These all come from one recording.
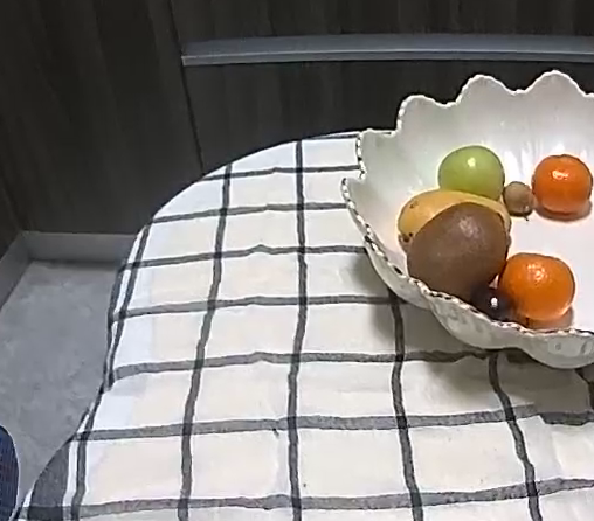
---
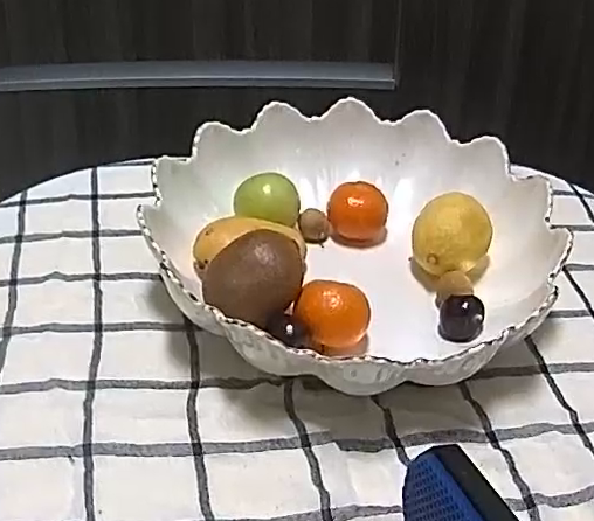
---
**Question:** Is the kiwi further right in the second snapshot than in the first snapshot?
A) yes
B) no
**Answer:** B

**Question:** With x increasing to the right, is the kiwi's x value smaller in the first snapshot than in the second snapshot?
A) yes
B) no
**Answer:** B

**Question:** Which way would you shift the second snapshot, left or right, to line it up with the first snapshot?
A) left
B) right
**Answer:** B

